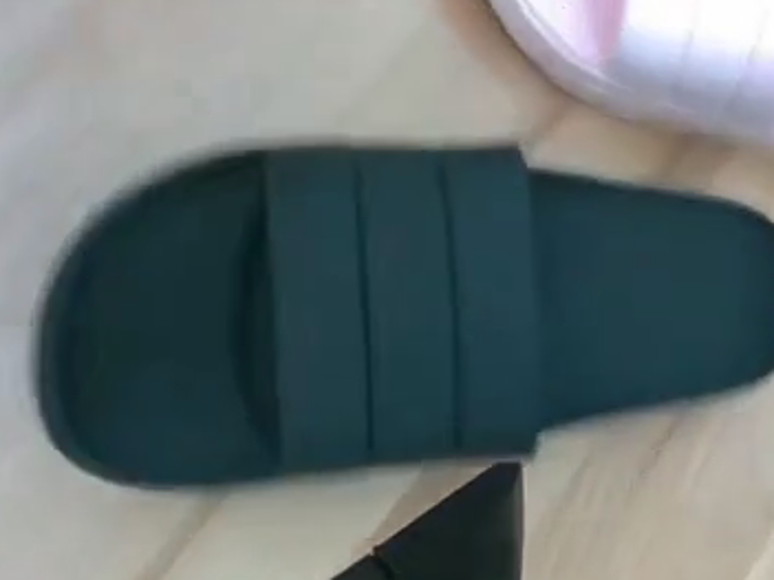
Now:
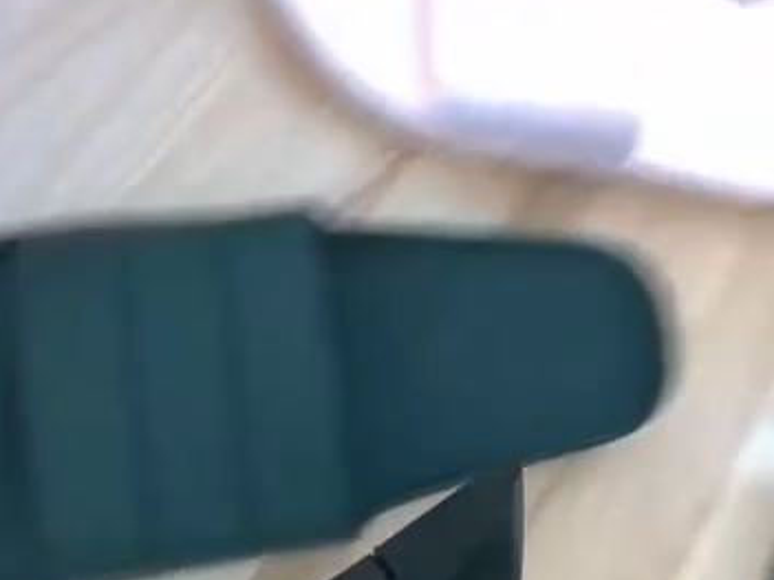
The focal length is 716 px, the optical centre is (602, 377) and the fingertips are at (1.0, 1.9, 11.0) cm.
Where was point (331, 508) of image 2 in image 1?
[524, 424]
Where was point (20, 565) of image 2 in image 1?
[238, 452]
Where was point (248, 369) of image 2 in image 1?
[471, 289]
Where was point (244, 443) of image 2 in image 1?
[461, 356]
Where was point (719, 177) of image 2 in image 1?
out of view
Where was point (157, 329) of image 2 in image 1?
[395, 245]
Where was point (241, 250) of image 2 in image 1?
[467, 178]
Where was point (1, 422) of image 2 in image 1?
[232, 321]
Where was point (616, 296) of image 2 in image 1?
[758, 255]
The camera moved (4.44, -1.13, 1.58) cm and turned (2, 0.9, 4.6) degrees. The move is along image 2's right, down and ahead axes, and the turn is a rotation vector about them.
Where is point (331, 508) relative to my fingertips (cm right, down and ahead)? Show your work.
Same point in image 1: (524, 424)
Lens distortion: small
With the camera's turn undone = (524, 424) rotated by (-2, -0.9, -4.6) degrees = (517, 456)
Parallax in x = 517 - 331 = 186 px
Pixels from centre = 517 - 602 = -85 px
Depth = (focal length × move right - pixels from centre × move ahead) / parallax = (716 × 4.44 - (-85) × 1.58) / 186 = (3179.04 - (-134.3)) / 186 = 3313.34 / 186 = 17.8 cm
Right of the camera = (x - centre x) × depth / focal length = (331 - 602) × 17.8 / 716 = -6.7 cm
Down from the camera = (y - centre y) × depth / focal length = (508 - 377) × 17.8 / 716 = 3.3 cm
Offset = (right, down, depth) - fingertips = (-6.7, 3.3, 17.8) - (1.0, 1.9, 11.0) = (-7.7, 1.4, 6.8) cm
Between the fingers? no
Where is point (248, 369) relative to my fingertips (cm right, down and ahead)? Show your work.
Same point in image 1: (471, 289)
Lens distortion: small
With the camera's turn undone = (471, 289) rotated by (-2, -0.9, -4.6) degrees = (454, 325)
Parallax in x = 454 - 248 = 206 px
Pixels from centre = 454 - 602 = -148 px
Depth = (focal length × move right - pixels from centre × move ahead) / parallax = (716 × 4.44 - (-148) × 1.58) / 206 = (3179.04 - (-233.84)) / 206 = 3412.88 / 206 = 16.6 cm
Right of the camera = (x - centre x) × depth / focal length = (248 - 602) × 16.6 / 716 = -8.2 cm
Down from the camera = (y - centre y) × depth / focal length = (369 - 377) × 16.6 / 716 = -0.2 cm
Offset = (right, down, depth) - fingertips = (-8.2, -0.2, 16.6) - (1.0, 1.9, 11.0) = (-9.2, -2.1, 5.6) cm
Between the fingers? no
